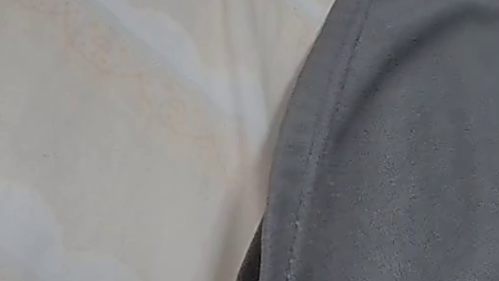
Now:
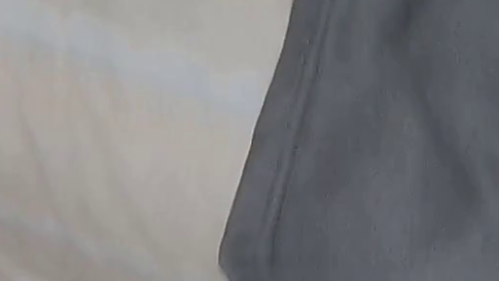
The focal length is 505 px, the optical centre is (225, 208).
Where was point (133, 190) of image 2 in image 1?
out of view
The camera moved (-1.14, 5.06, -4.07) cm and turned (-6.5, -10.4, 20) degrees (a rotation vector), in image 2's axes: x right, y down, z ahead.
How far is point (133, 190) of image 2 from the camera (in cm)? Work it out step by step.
Same point in image 1: out of view, so can't triangulate
Estimated depth ≈ 16.2 cm
